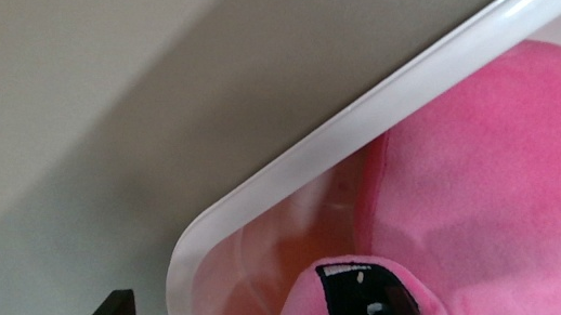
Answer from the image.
Right or left: which way to slide the gripper toward the toy at 495,201?
(A) right
(B) left
Answer: A
What's the range from the camera to the toy at 495,201?
(A) 18.2 cm
(B) 33.2 cm
Answer: A
